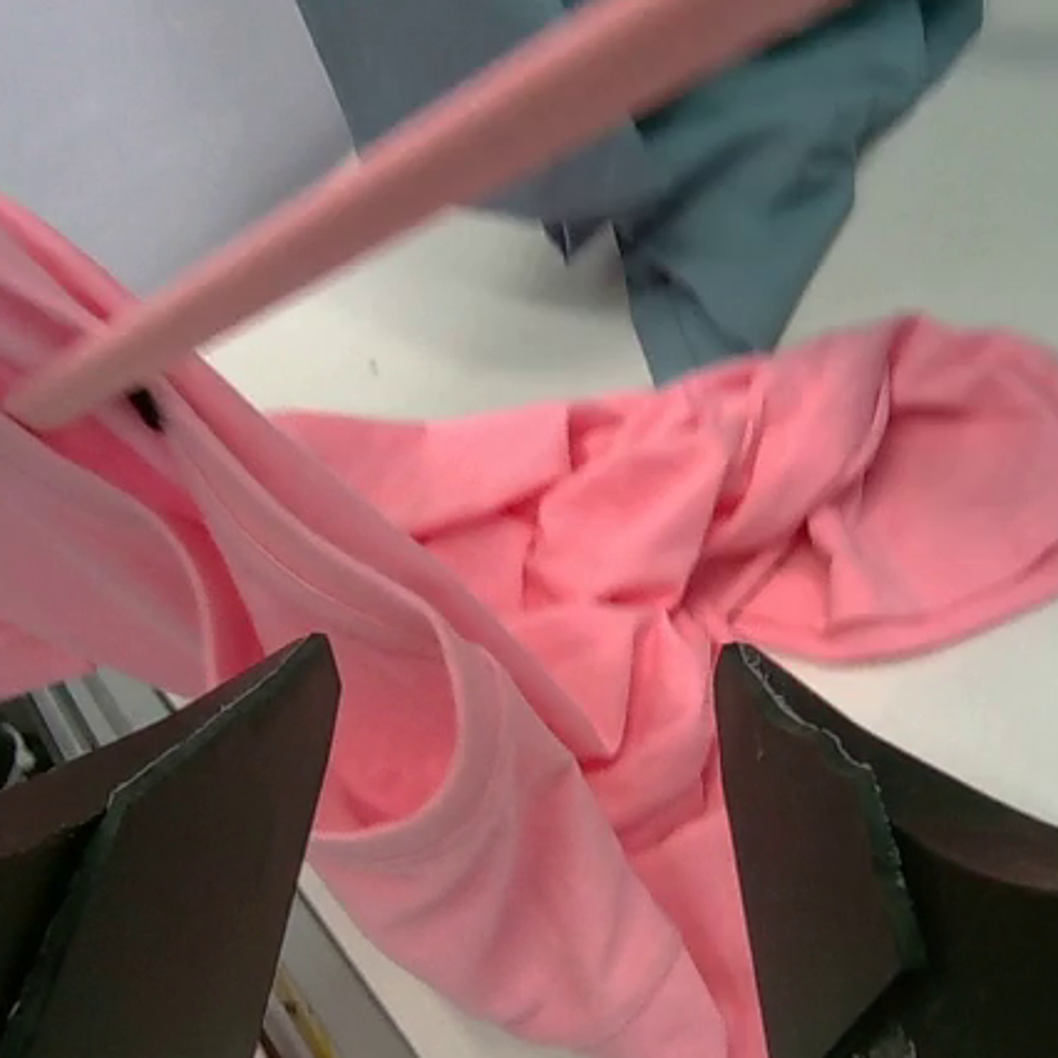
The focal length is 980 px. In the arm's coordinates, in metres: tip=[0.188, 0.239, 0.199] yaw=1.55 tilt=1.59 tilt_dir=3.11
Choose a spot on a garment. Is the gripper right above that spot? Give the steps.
Garment: pixel (858, 495)
Going straight down, the gripper lands at: (833, 993)
Gap right in the image ~ 0.042 m
Gap up in the image ~ 0.161 m
Image right, in the arm's axes = (cos(yaw), sin(yaw)) = (cos(1.55), sin(1.55)) = (0.021, 1.000)
Image up, in the arm's axes = (-sin(yaw), cos(yaw)) = (-1.000, 0.021)
Move = gap right * image right + gap up * image up = 0.042 * (0.021, 1.000) + 0.161 * (-1.000, 0.021) = (-0.160, 0.045) m
Goal = tip + move = (0.188, 0.239) + (-0.160, 0.045) = (0.028, 0.284) m
Distance to move = sqrt((-0.160)**2 + 0.045**2) = 0.166 m
Lined up (within 0.02 m)? 0.166 >= 0.02, so no
